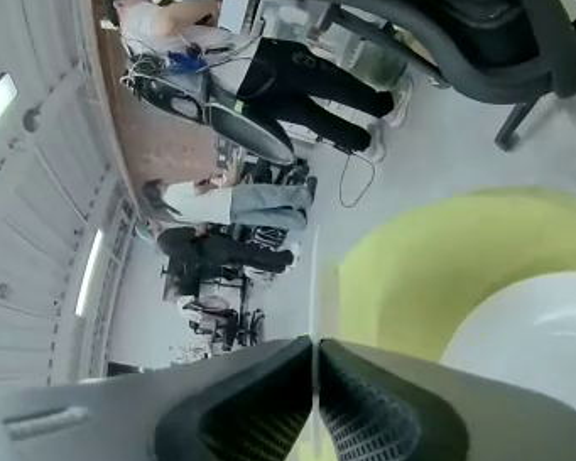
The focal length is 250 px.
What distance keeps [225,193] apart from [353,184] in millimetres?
1074

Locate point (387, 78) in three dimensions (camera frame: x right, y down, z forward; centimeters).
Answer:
(57.8, -90.7, 129.4)

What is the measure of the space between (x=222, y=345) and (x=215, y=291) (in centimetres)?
172.2

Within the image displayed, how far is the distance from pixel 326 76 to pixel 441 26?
92.4 centimetres

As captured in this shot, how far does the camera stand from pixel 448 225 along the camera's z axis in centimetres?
16.0

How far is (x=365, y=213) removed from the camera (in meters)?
1.466

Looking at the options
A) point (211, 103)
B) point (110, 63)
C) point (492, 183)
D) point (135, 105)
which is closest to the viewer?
point (492, 183)

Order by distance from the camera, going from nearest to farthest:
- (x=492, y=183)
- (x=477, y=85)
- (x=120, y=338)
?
1. (x=477, y=85)
2. (x=492, y=183)
3. (x=120, y=338)

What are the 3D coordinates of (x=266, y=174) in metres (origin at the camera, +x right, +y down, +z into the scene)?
(-0.232, -0.574, 2.599)

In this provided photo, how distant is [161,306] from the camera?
15.309 feet

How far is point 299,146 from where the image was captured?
247.9 cm

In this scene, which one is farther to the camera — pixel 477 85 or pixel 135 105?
pixel 135 105

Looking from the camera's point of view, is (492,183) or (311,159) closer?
(492,183)

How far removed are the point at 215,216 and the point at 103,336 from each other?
3.797 meters

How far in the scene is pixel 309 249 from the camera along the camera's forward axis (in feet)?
7.389

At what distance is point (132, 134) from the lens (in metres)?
3.041

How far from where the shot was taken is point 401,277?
203 millimetres

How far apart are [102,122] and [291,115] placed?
10.028ft

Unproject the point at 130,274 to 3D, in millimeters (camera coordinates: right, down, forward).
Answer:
(-3075, 872, 4656)

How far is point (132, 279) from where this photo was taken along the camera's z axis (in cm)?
463.6

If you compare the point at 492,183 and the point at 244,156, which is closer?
the point at 492,183

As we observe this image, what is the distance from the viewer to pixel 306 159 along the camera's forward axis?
262.9 cm

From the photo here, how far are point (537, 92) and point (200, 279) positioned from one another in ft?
16.652
